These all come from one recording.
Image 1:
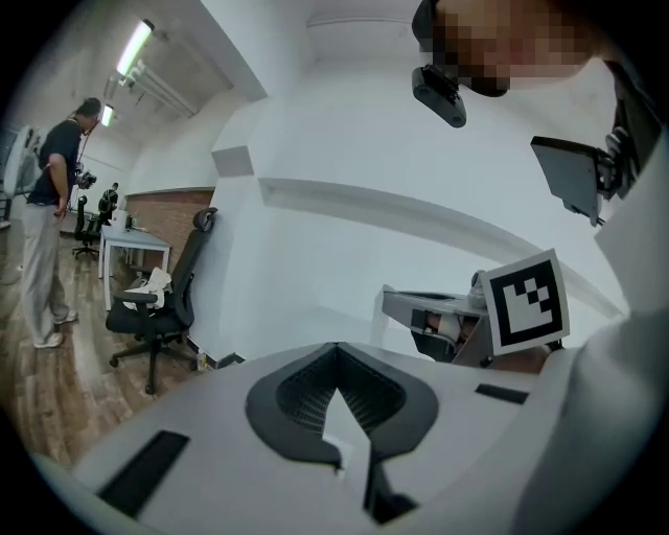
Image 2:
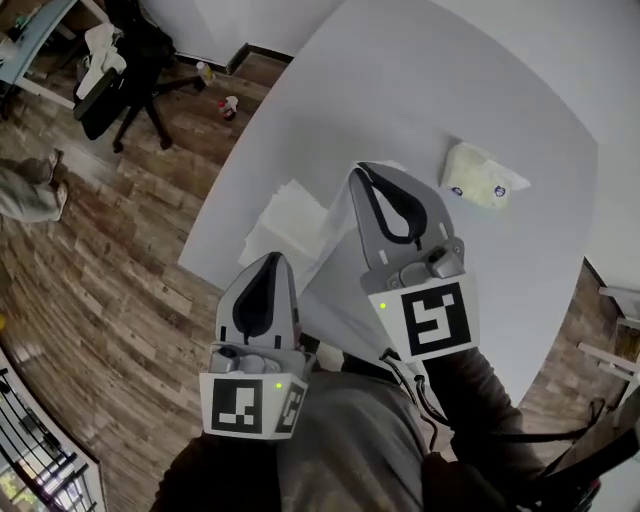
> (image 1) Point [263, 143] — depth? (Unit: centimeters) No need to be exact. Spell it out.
Eighty-nine centimetres.
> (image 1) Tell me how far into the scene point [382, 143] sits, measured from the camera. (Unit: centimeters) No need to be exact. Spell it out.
Seventy-nine centimetres.
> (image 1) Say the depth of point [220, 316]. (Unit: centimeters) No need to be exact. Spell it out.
Ninety-three centimetres.
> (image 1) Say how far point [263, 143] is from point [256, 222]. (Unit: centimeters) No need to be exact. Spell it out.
Fifty-seven centimetres.
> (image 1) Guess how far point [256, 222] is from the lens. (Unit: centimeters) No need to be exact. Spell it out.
One hundred seven centimetres.
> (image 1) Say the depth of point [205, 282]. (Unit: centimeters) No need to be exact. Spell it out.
Ninety-seven centimetres.
